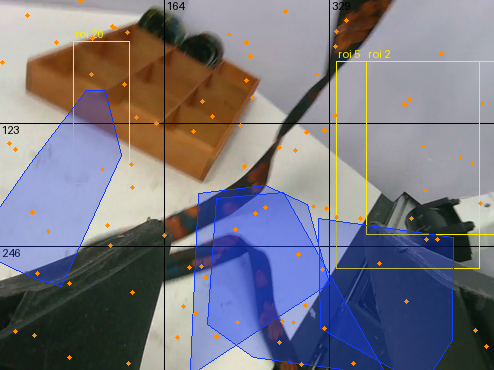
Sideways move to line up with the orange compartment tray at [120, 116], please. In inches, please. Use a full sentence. The side offset from the fingertips to the orange compartment tray at [120, 116] works out to 8.0 inches to the left.
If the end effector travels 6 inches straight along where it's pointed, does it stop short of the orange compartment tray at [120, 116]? Yes
